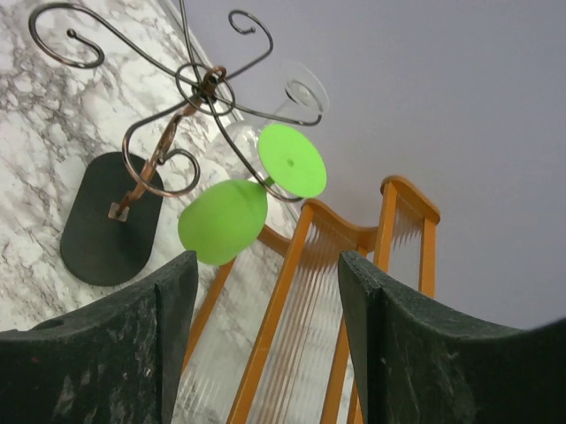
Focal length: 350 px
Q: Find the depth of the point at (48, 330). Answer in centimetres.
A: Depth: 6.8 centimetres.
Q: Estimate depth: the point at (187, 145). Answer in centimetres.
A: It's about 66.9 centimetres away.
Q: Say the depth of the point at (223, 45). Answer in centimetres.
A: The point at (223, 45) sits about 76.2 centimetres away.
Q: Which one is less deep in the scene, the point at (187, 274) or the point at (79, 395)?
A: It looks like the point at (79, 395) is nearer.
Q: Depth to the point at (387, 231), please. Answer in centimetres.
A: Its depth is about 43.4 centimetres.
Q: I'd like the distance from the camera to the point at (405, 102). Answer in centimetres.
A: I'd say 56.3 centimetres.
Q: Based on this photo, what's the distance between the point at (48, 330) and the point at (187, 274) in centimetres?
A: I get 6.2 centimetres.
